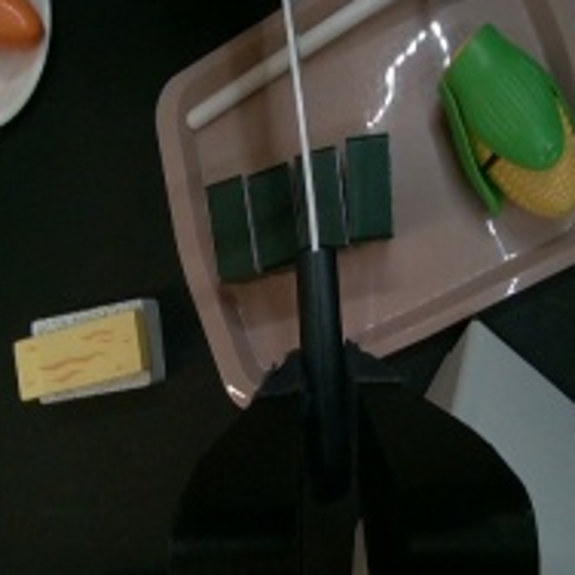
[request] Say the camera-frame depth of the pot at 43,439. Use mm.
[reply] This photo doesn't show any pot.
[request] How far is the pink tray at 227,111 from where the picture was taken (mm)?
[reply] 278 mm
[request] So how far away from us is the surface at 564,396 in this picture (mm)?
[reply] 241 mm
